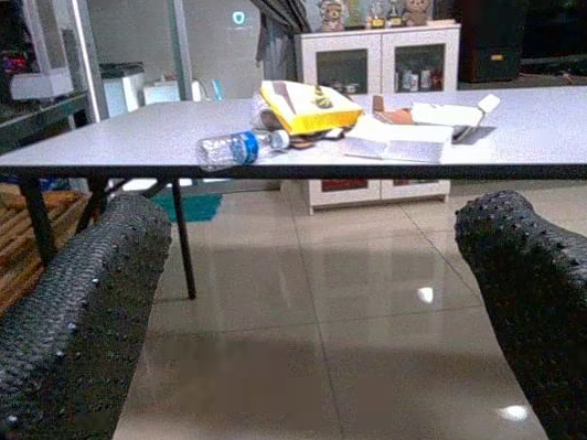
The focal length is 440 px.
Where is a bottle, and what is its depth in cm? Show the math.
Location: (237, 149)
Edge pixels: (240, 132), (246, 165)
Size in pixels = sqrt((246 - 240)^2 + (165 - 132)^2) = 34 px
Physical size ≈ 4.8 cm
Depth = focal length * physical size / size in pixels = 440 * 4.8 / 34 = 62.1 cm
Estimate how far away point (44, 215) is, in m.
0.832
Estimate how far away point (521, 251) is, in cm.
7.8
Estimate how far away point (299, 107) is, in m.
0.724
